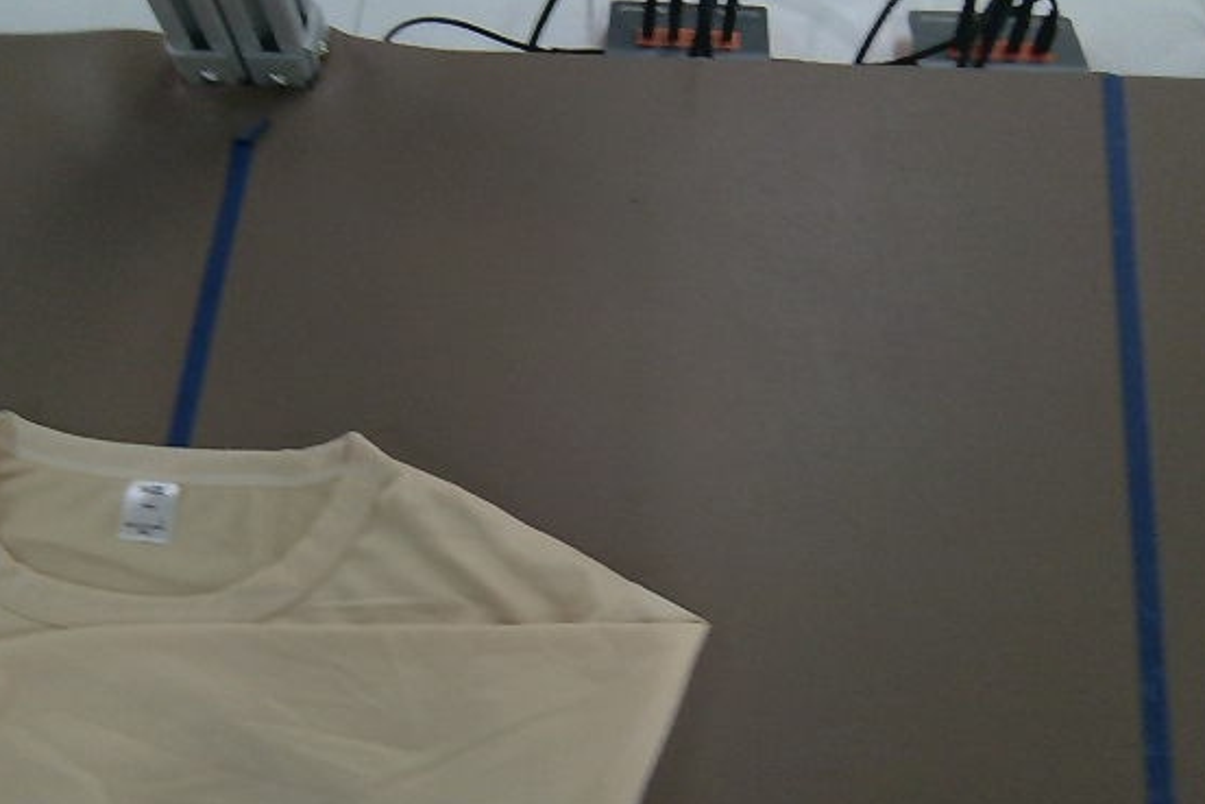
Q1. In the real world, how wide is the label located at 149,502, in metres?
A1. Looks like 0.023 metres.

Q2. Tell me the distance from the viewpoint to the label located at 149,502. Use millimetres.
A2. About 420 millimetres.

